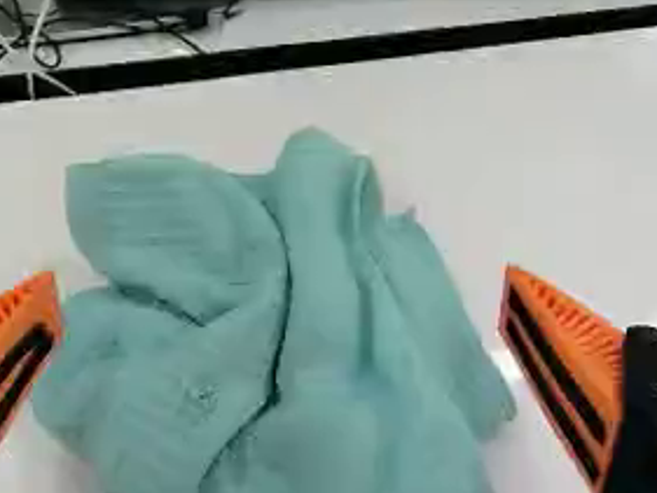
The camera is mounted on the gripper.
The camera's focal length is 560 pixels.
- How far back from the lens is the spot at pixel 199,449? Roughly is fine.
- ~222mm
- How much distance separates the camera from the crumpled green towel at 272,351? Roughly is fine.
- ~247mm
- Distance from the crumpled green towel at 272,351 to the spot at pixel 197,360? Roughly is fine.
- ~32mm
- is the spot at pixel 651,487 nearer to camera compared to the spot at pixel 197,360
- yes
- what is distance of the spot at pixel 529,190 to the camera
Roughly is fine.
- ~352mm
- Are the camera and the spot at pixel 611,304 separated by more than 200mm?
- yes
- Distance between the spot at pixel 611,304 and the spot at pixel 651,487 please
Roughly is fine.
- ~201mm
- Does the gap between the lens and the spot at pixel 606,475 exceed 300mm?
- no
